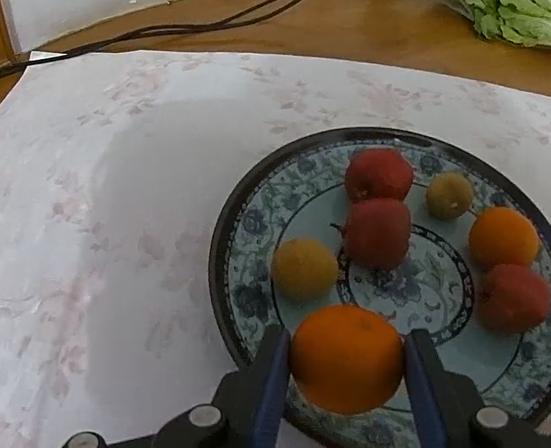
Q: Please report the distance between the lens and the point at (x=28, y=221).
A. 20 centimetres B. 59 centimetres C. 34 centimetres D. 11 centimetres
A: A
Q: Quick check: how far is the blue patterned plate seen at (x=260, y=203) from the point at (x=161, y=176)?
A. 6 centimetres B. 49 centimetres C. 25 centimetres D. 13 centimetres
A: A
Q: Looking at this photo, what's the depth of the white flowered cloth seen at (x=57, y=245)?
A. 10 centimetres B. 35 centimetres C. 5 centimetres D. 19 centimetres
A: D
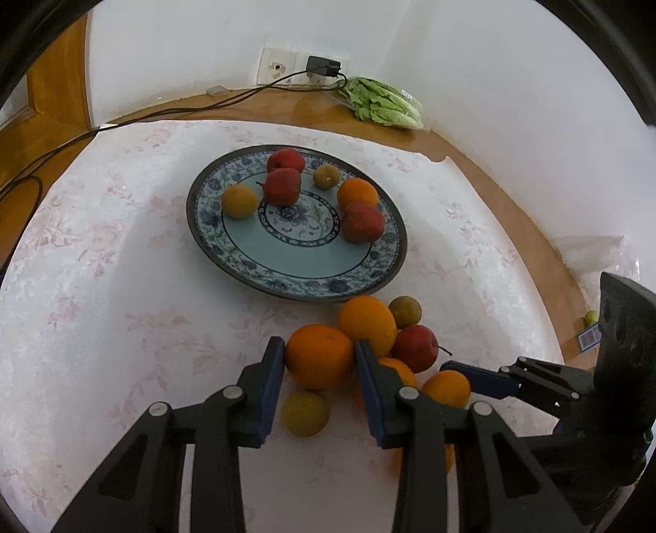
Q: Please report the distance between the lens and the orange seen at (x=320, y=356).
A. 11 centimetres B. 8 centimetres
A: A
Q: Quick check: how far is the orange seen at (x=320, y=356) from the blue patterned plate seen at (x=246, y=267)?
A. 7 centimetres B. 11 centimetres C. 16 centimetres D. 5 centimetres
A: A
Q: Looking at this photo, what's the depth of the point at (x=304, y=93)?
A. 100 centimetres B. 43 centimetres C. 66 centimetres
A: B
